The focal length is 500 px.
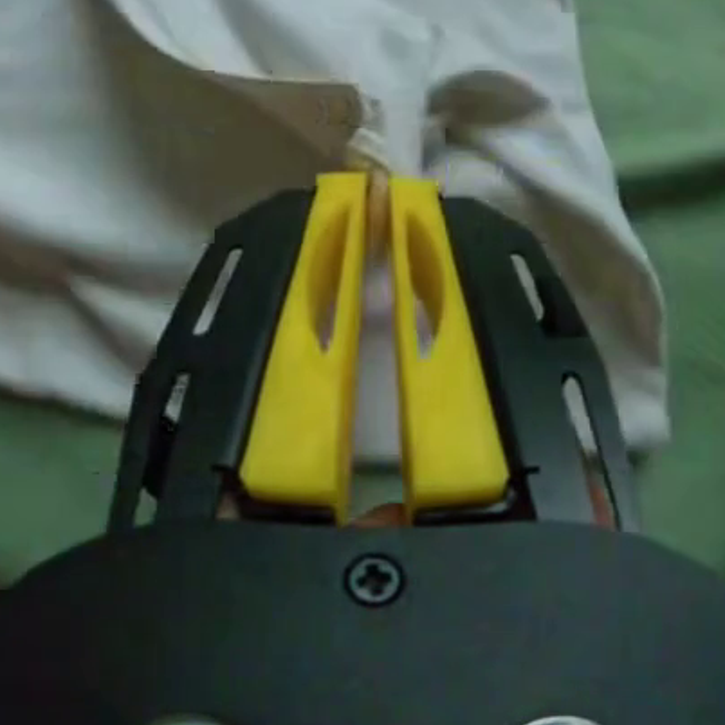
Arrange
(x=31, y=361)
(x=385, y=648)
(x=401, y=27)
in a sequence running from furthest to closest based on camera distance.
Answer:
(x=31, y=361), (x=401, y=27), (x=385, y=648)

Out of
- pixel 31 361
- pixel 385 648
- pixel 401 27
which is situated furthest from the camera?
pixel 31 361

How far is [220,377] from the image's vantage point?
0.256 ft

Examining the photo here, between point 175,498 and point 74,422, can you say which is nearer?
point 175,498

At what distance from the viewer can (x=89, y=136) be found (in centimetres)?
19.8

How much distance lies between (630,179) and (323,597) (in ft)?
0.707

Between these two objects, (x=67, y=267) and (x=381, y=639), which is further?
(x=67, y=267)

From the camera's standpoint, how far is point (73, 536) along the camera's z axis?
0.208 m

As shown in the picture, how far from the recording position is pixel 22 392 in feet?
0.688

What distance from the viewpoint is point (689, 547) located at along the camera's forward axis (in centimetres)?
19.8

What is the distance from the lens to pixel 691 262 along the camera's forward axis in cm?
20.0

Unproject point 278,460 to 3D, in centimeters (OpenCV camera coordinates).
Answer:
(-1.1, 1.4, 7.1)

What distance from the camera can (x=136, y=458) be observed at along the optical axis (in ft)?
0.241

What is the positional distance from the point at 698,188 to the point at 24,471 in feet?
1.125

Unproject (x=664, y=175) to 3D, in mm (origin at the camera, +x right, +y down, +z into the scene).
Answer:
(140, -78, 195)

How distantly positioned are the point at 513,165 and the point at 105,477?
210 mm

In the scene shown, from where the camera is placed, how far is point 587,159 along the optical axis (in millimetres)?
171

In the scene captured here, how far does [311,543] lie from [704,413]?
0.696 ft

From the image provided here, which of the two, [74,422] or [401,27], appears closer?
[401,27]

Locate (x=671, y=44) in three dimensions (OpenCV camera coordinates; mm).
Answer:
(172, -162, 204)

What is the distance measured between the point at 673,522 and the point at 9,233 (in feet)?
1.045

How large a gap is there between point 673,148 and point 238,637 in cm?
24.5

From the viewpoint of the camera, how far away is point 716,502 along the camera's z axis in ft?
0.650
